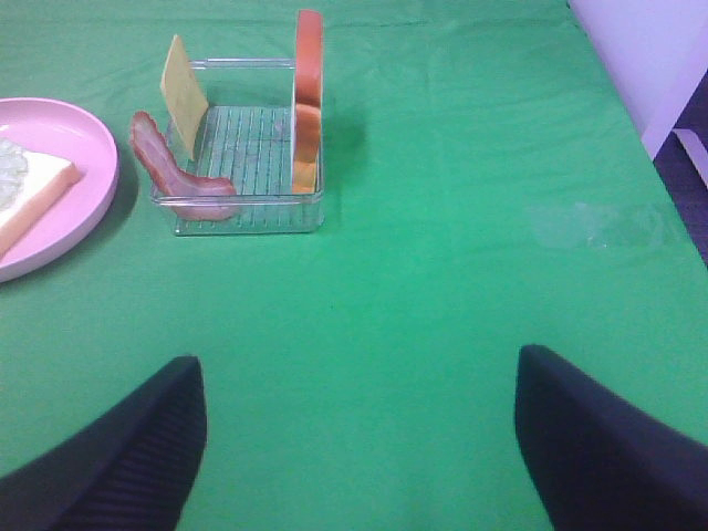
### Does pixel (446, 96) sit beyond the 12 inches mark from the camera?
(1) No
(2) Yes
(2)

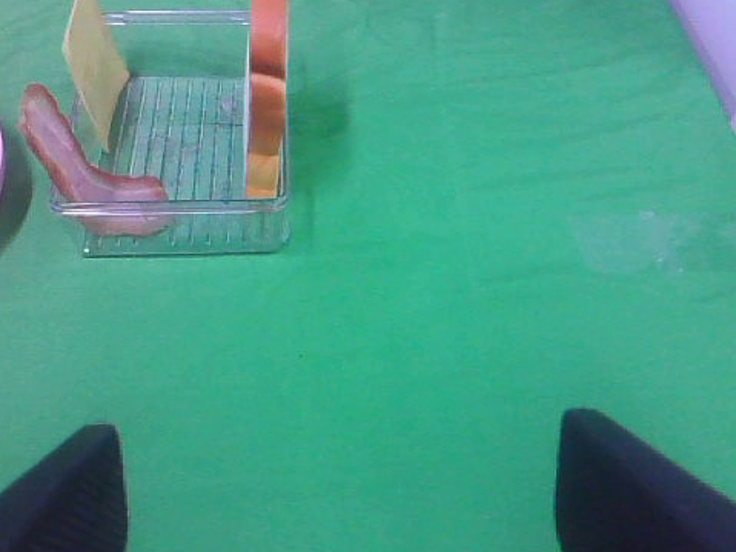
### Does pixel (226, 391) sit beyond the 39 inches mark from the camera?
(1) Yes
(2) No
(2)

